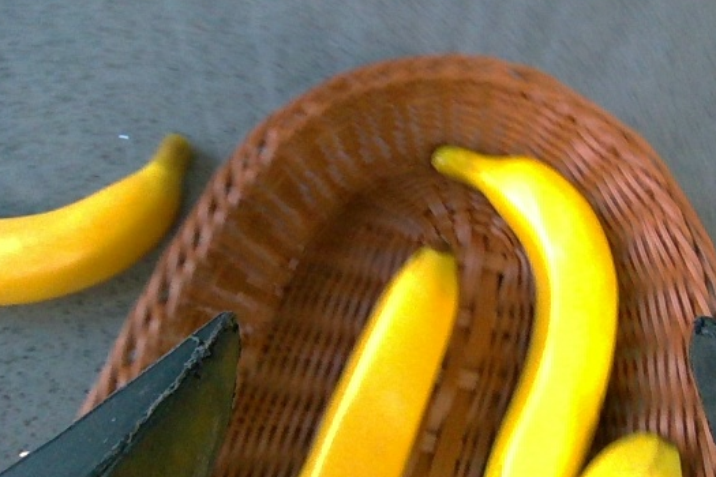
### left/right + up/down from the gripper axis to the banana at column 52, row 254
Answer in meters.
0.174 m left; 0.069 m down

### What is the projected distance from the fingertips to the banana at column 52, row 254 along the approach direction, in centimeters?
12.3 cm

